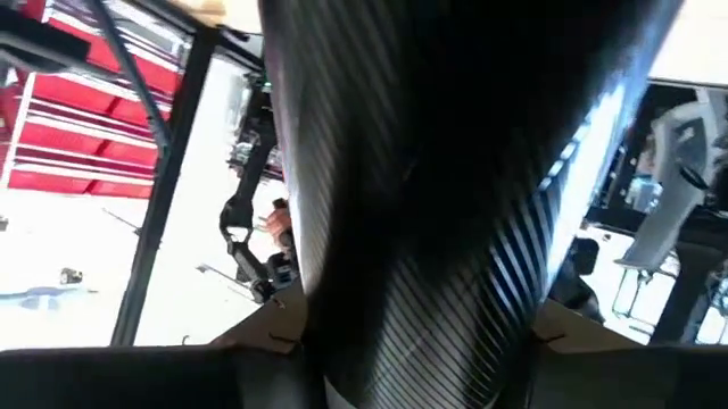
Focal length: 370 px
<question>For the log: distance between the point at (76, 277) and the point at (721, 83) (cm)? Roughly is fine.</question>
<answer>292</answer>
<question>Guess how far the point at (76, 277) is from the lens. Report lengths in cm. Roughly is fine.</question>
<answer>228</answer>
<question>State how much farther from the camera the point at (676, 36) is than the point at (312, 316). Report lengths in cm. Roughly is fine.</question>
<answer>21</answer>
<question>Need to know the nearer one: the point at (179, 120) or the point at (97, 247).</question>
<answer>point at (179, 120)</answer>
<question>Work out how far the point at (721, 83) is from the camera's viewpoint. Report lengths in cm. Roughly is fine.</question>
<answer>30</answer>
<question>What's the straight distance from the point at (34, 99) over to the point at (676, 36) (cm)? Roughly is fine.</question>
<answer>300</answer>
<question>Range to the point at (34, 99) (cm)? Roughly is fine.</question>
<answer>222</answer>
